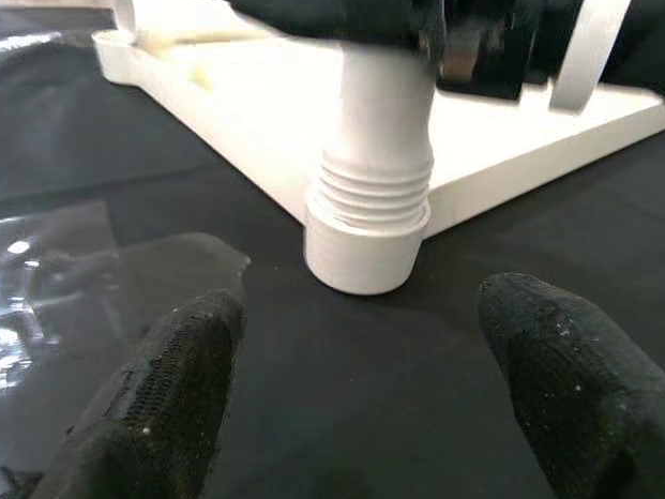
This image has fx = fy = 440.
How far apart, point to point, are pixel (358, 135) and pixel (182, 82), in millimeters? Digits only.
201
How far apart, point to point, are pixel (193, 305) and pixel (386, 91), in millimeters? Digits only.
100
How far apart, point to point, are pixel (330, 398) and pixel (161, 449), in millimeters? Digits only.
99
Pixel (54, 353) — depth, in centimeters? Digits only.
15.3
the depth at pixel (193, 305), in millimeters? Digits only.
84
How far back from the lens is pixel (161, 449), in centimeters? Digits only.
6.1
